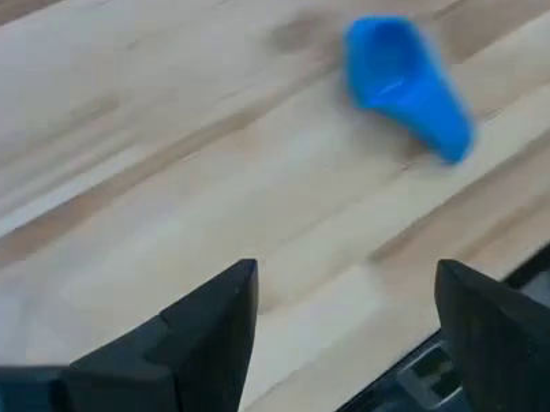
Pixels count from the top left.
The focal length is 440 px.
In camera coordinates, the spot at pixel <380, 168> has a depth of 30.7 centimeters.
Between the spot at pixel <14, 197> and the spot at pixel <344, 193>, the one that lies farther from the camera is the spot at pixel <344, 193>.
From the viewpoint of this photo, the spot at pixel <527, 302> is 7.8 centimeters away.
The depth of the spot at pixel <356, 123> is 29.5 centimeters.
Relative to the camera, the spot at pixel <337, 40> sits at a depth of 28.1 centimeters.
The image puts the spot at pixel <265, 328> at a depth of 30.0 centimeters.
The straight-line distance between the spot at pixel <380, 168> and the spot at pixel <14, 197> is 22.1 centimeters.
